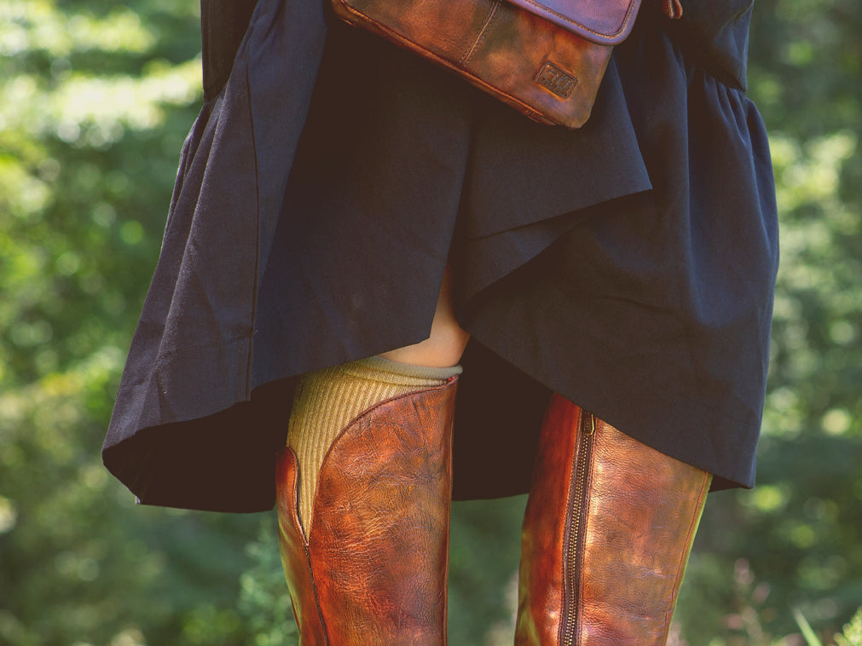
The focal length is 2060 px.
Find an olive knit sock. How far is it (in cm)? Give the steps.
Position in the image: (343, 406)
Edge pixels: (295, 454), (415, 364)
Apparent size = √((415 − 295)² + (454 − 364)²) = 150 px
Real size ≈ 12.0 cm
Distance from the camera = focal length × real size / apparent size = 2060 × 12.0 / 150 = 164.8 cm
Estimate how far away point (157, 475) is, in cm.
174.5
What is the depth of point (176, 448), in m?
1.743
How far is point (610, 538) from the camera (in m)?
1.701
